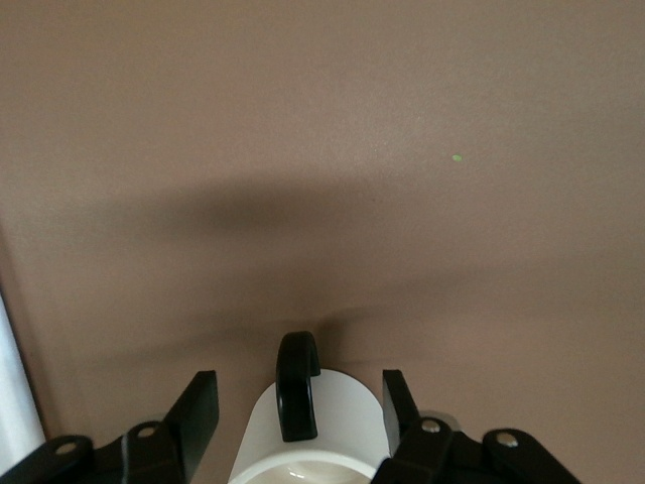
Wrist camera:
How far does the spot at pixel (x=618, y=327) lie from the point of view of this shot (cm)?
It's about 23.6 cm away.
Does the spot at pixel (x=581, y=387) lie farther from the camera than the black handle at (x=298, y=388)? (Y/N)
Y
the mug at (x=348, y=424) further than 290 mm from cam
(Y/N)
N
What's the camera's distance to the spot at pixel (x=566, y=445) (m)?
The camera is 0.250 m from the spot at pixel (x=566, y=445).
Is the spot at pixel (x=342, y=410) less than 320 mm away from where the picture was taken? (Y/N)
Y
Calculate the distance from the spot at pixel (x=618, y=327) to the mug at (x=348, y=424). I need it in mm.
Close to 177 mm.
